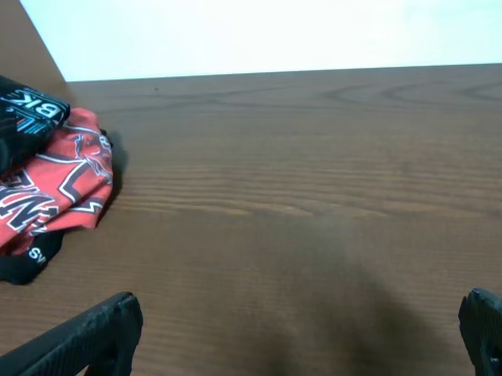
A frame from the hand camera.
Question: Give the lateral move that would center the gripper on the garment at (x=46, y=198).
(a) right 23 cm
(b) left 23 cm
Answer: b

Question: Along the gripper's pointing direction, how far is the fingertip plane from the garment at (x=46, y=198)?
(a) 2 cm
(b) 5 cm
(c) 20 cm
(d) 10 cm
Answer: c

